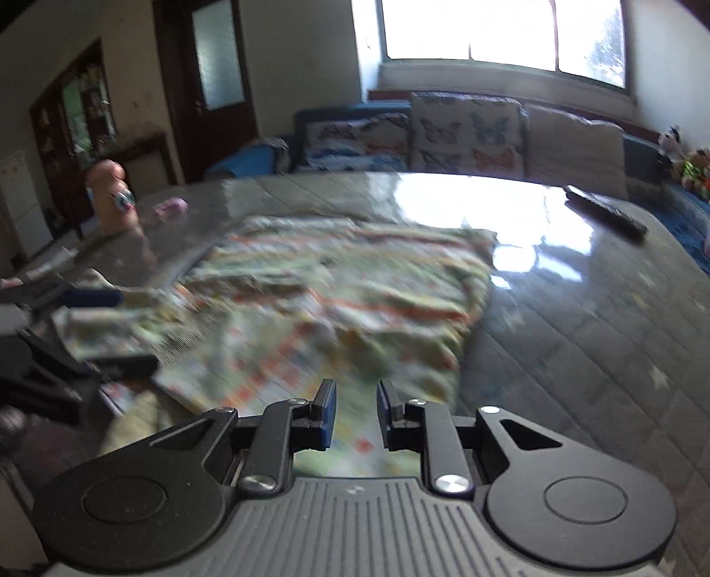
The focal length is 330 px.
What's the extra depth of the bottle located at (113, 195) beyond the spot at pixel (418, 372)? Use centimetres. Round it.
29
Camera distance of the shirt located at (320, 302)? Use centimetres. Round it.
29
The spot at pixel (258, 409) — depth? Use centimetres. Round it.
19
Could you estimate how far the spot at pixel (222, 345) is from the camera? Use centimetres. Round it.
23
